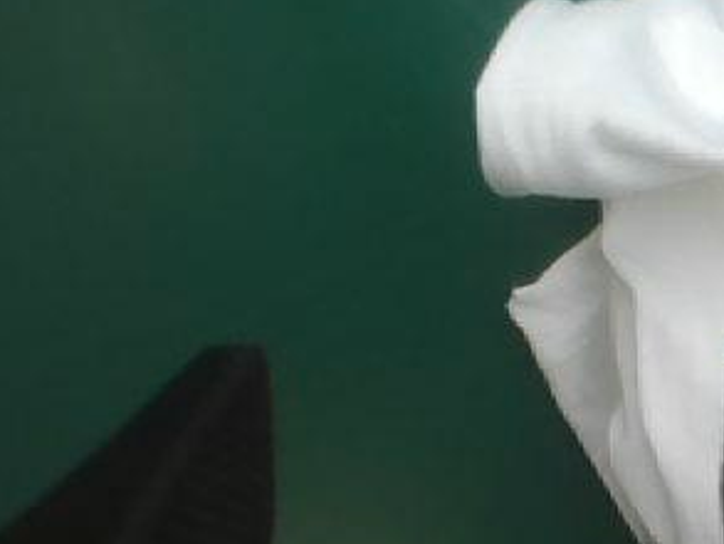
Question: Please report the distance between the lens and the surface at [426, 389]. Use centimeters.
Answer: 30.2 cm.

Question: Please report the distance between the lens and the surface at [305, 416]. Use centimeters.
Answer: 31.3 cm.

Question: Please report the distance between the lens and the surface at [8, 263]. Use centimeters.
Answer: 34.4 cm.

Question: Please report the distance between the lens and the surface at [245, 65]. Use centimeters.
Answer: 32.0 cm.

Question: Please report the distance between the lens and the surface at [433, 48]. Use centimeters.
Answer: 30.1 cm.

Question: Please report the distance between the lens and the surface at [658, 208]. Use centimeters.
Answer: 27.4 cm.

